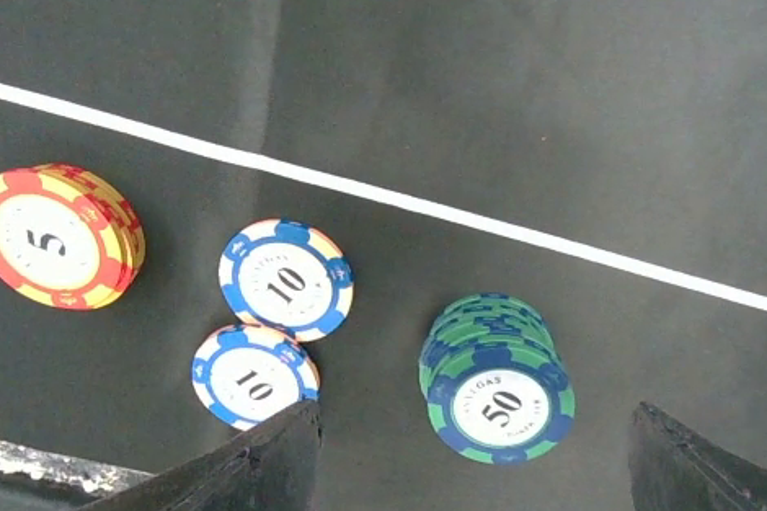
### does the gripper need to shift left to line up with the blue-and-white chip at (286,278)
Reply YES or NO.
YES

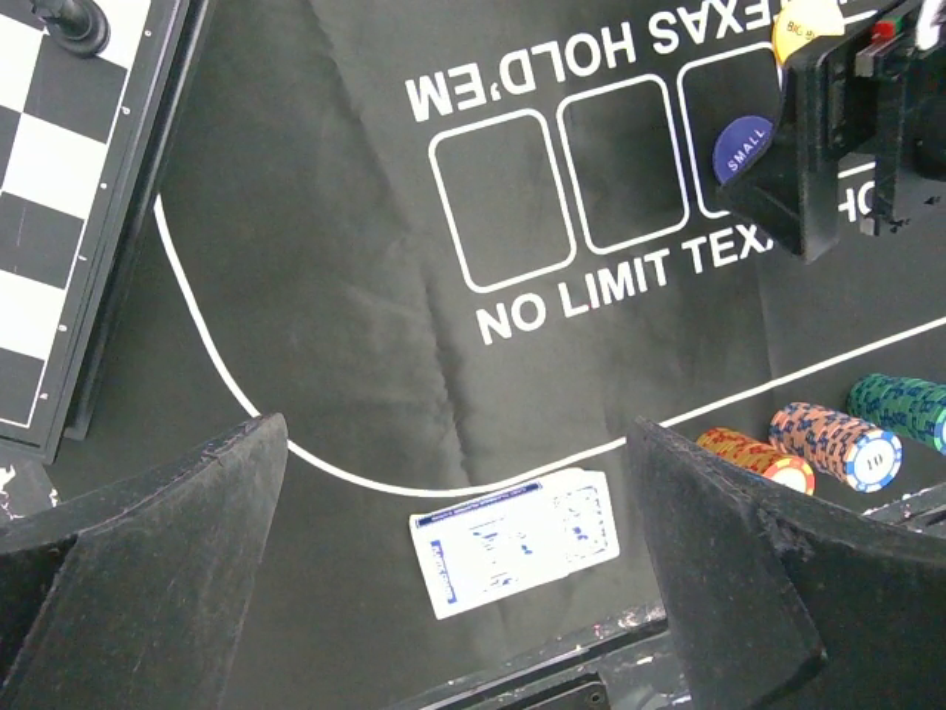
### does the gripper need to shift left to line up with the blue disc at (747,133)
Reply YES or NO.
NO

